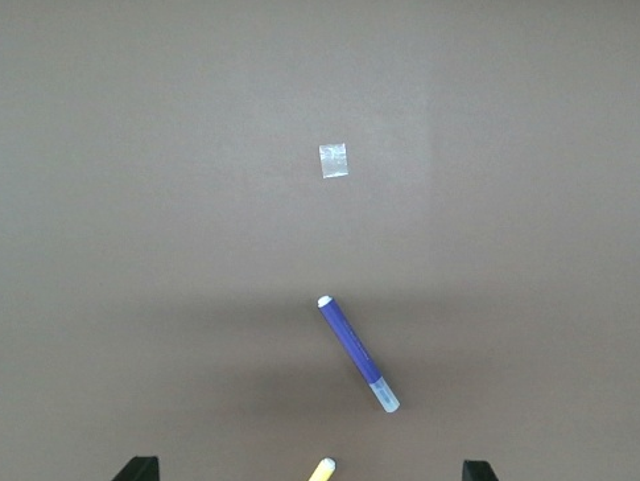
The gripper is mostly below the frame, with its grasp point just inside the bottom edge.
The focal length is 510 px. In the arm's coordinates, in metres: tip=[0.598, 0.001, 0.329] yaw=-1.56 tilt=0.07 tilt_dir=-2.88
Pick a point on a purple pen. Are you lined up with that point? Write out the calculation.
Purple pen: at (327, 304)
Spot straight below the gripper: (328, 289)
Error right in the picture ≈ 0.000 m
Error up in the picture ≈ -0.013 m
Picture right, in the arm's axes = (cos(yaw), sin(yaw)) = (cos(-1.56), sin(-1.56)) = (0.011, -1.000)
Picture up, in the arm's axes = (-sin(yaw), cos(yaw)) = (1.000, 0.011)
Move = error right × picture right + error up × picture up = 0.000 × (0.011, -1.000) + (-0.013) × (1.000, 0.011) = (-0.013, 0.000) m
New position = tip + move = (0.598, 0.001) + (-0.013, 0.000) = (0.585, 0.001) m
Distance to move = √((-0.013)² + 0.000²) = 0.013 m
Lined up (within 0.02 m)? 0.013 < 0.02, so yes
